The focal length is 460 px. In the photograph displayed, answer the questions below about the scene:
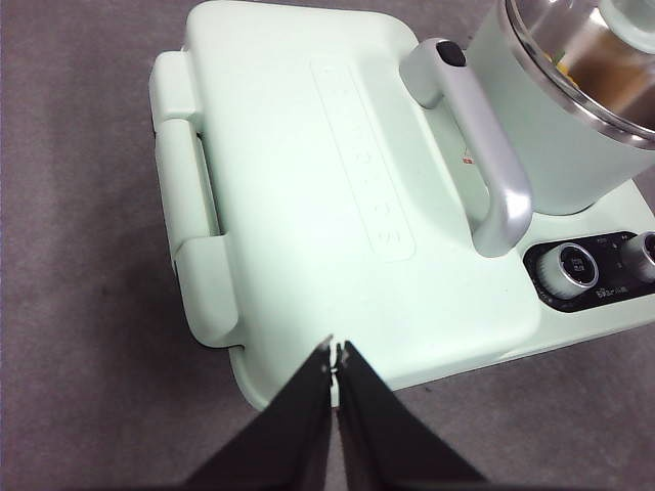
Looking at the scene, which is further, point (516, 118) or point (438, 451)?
point (516, 118)

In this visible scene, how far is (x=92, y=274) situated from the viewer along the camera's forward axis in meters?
0.285

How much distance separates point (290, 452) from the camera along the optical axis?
7.4 centimetres

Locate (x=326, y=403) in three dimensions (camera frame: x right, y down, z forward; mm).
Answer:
(-2, 34, 100)

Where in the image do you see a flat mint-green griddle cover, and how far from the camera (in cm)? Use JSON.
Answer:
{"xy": [338, 194], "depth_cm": 25.4}

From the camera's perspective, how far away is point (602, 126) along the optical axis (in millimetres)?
272

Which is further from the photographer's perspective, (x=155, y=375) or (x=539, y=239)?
(x=539, y=239)

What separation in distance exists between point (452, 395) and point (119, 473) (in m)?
0.208

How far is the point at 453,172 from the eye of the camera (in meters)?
0.284

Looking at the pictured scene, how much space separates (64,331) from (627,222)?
1.345 feet

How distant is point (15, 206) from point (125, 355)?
118 mm

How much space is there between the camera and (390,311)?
0.231m

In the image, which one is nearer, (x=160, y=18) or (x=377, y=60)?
(x=377, y=60)

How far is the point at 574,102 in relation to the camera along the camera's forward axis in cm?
27.0

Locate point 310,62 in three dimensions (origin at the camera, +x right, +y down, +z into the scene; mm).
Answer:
(-16, -116, 296)

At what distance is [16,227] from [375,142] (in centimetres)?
22.4

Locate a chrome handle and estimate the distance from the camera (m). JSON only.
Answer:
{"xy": [486, 153], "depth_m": 0.255}

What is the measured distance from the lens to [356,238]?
0.245 meters

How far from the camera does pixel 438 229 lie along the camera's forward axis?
0.861 feet
